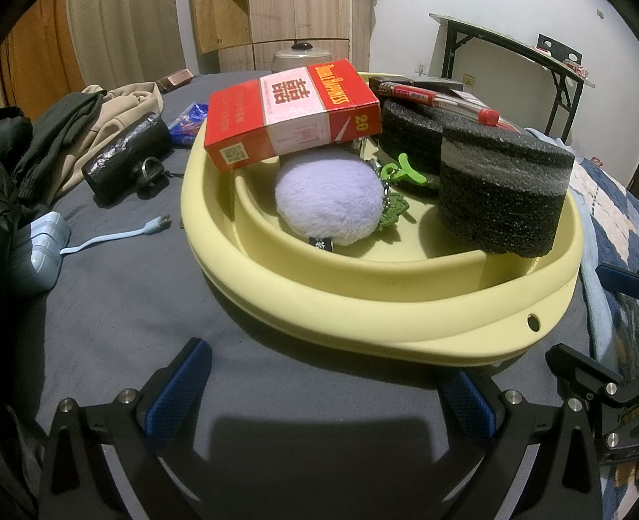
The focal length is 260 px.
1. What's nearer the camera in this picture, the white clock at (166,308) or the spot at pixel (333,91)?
Not visible
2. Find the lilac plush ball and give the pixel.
(331,200)
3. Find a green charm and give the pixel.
(401,168)
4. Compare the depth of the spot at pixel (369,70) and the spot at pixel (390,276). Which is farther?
spot at pixel (369,70)
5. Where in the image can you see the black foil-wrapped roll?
(126,156)
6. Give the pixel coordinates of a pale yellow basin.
(365,302)
